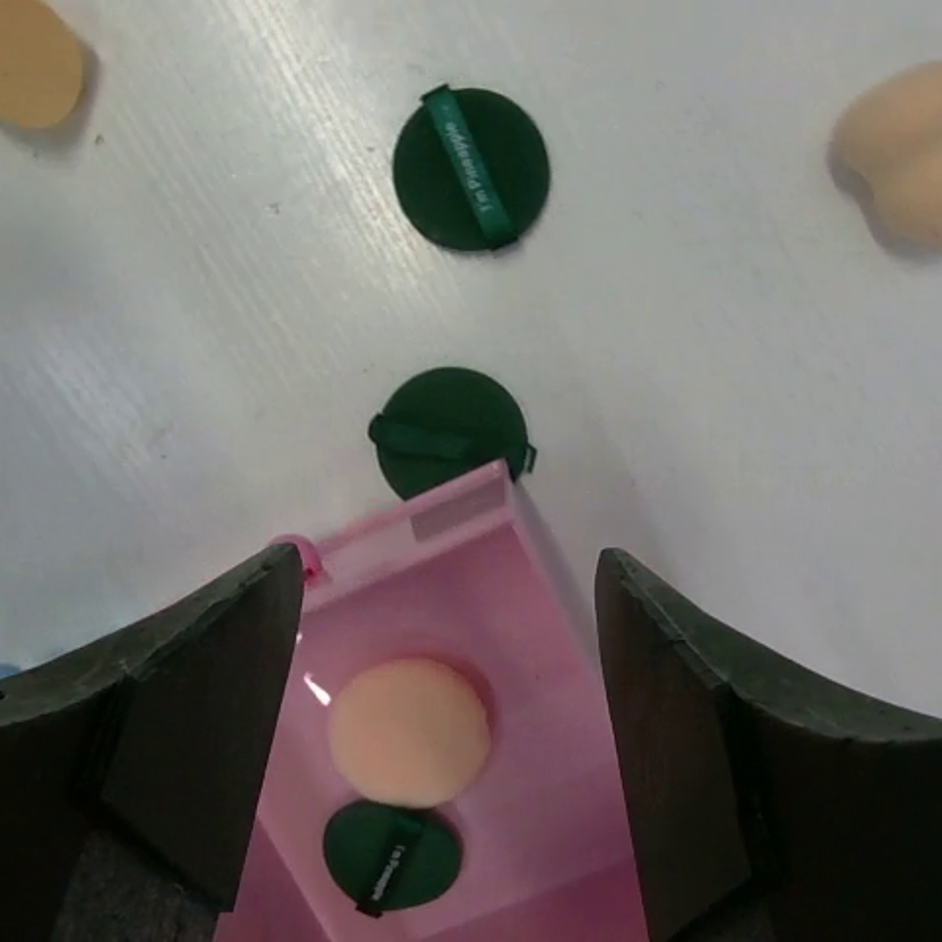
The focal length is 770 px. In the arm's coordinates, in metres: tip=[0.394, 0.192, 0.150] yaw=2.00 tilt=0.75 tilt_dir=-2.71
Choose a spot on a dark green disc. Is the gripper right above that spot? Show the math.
Dark green disc: pixel (393, 858)
Spot straight below the gripper: (459, 479)
Error right in the image ≈ -0.024 m
Error up in the image ≈ -0.139 m
Image right, in the arm's axes = (cos(yaw), sin(yaw)) = (cos(2.00), sin(2.00)) = (-0.416, 0.909)
Image up, in the arm's axes = (-sin(yaw), cos(yaw)) = (-0.909, -0.416)
Move = error right × image right + error up × image up = -0.024 × (-0.416, 0.909) + (-0.139) × (-0.909, -0.416) = (0.136, 0.036) m
New position = tip + move = (0.394, 0.192) + (0.136, 0.036) = (0.530, 0.228) m
Length of the move = √(0.136² + 0.036²) = 0.141 m
Lined up (within 0.02 m)? 0.141 ≥ 0.02, so no
